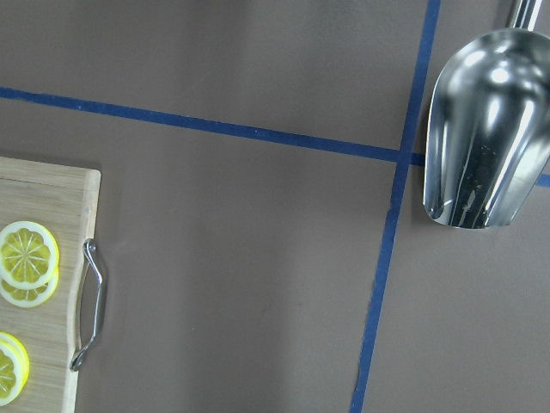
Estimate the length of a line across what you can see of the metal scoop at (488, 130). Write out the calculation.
True size ≈ 14.3 cm
Endpoints: (483, 227), (495, 31)
Size in pixels = sqrt((495 - 483)^2 + (227 - 31)^2) = 196 px
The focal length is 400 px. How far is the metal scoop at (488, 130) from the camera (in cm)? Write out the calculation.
Distance = focal length * true size / size in pixels = 400 * 14.3 / 196 = 29.2 cm
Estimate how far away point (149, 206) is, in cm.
35.6
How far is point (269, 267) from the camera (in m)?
0.347
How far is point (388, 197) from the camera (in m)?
0.335
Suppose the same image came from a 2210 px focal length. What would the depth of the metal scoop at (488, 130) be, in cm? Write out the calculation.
Distance = focal length * true size / size in pixels = 2210 * 14.3 / 196 = 161.2 cm
